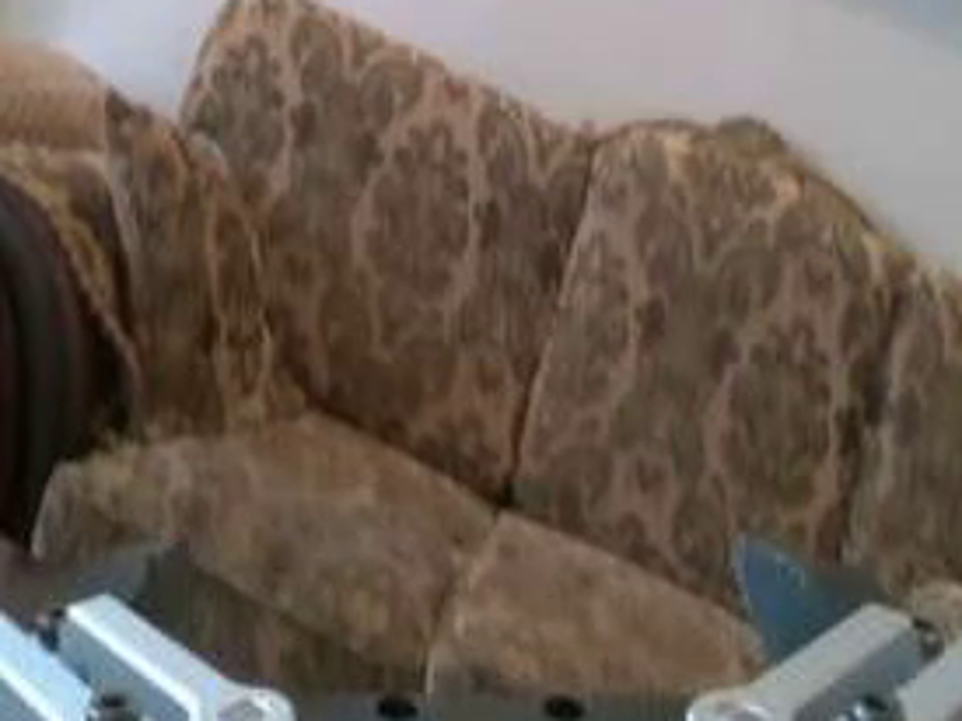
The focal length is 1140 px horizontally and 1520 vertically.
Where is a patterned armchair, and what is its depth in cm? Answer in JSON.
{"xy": [460, 369], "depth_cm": 199.6}
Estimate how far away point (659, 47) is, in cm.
227.2
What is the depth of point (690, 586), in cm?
187.1
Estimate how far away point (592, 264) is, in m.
2.005
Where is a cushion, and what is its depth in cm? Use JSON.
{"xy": [722, 316], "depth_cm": 193.8}
